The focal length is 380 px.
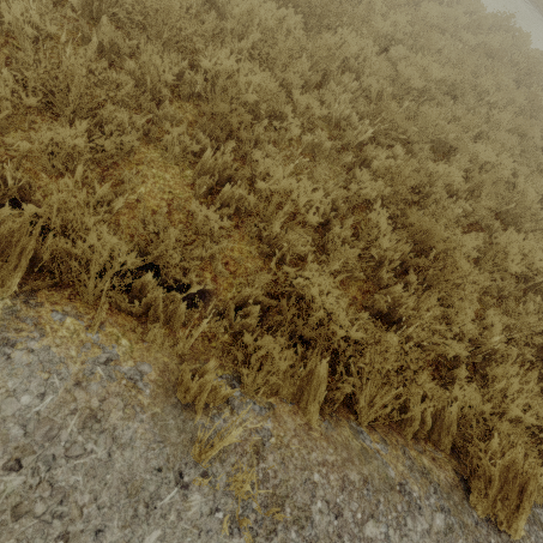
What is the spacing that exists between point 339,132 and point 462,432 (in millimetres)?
3535

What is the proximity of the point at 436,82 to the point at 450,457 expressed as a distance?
20.3ft

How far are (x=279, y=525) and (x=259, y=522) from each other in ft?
0.43

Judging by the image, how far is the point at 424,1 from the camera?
27.0ft

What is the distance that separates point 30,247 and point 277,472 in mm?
2047

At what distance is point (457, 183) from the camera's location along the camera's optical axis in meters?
5.07

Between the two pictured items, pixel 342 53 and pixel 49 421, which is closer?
pixel 49 421

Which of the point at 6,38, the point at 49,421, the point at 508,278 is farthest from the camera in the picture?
the point at 508,278

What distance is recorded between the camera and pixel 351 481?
271 cm

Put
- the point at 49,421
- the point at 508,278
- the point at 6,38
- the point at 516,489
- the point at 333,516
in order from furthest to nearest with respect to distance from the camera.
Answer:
the point at 508,278
the point at 6,38
the point at 516,489
the point at 333,516
the point at 49,421

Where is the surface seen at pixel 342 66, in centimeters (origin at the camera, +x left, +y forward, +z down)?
(-113, 571, -327)

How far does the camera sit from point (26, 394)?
214 centimetres

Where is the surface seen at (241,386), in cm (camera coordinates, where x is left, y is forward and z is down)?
(20, 286, 80)

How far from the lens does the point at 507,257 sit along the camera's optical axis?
467 centimetres

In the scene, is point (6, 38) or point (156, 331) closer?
point (156, 331)

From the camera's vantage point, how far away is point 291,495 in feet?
8.14

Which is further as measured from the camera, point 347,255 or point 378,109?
point 378,109

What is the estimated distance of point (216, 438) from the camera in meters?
2.24

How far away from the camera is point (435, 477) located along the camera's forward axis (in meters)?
3.08

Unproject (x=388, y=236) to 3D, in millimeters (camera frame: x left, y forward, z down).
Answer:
(-1214, 3851, -369)

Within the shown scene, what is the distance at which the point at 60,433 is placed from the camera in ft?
6.97

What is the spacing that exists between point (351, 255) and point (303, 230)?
1.72 ft

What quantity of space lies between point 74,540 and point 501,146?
25.4 feet
